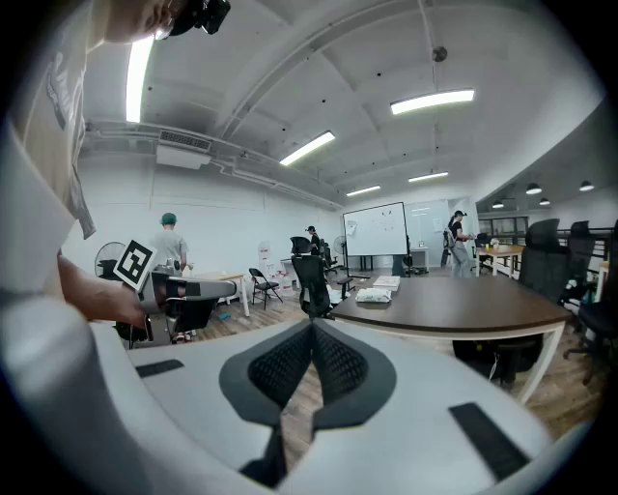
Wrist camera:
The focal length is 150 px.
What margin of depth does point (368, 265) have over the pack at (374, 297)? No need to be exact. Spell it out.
Sixteen feet
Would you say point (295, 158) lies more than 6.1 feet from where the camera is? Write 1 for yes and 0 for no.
1
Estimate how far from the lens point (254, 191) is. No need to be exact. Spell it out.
Twelve feet
